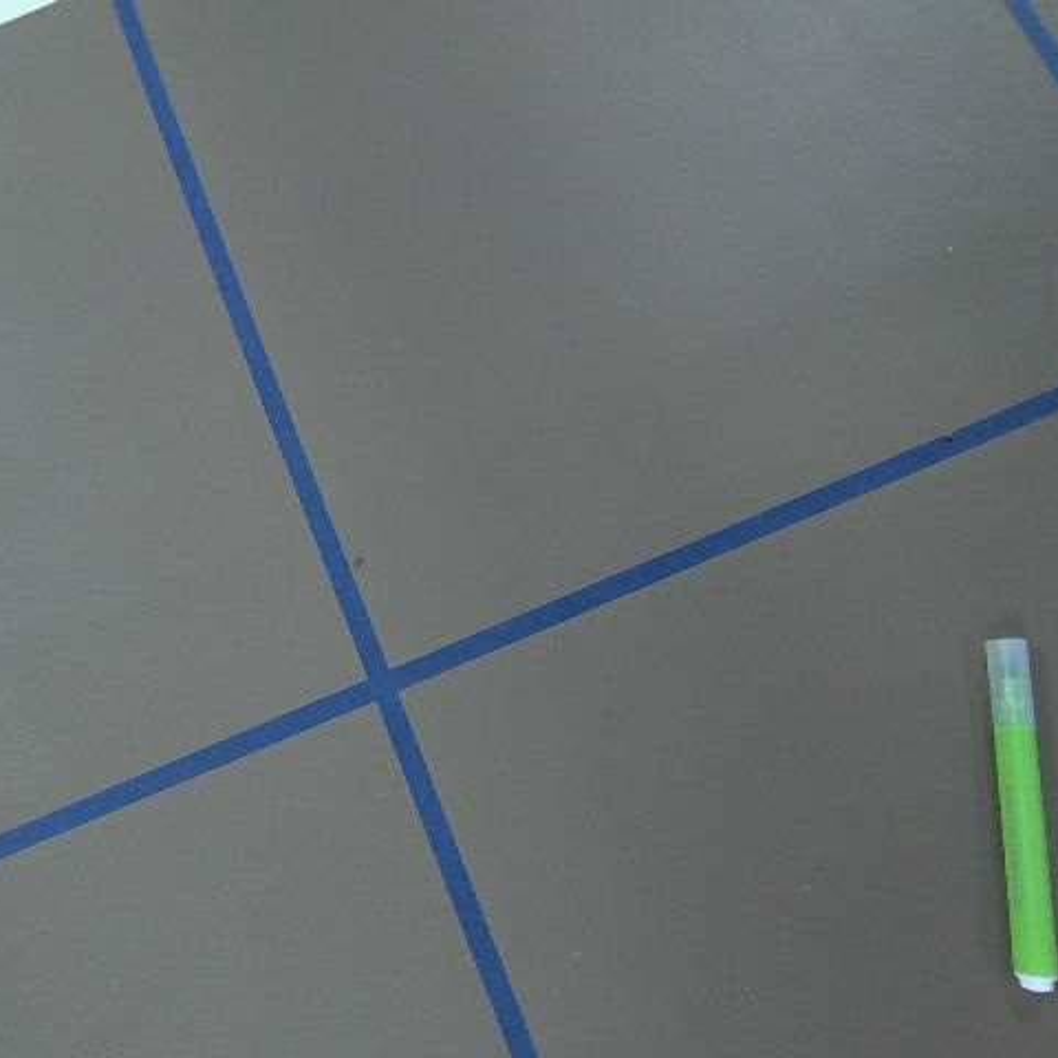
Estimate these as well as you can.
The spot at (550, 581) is 0.000 metres above the tabletop.
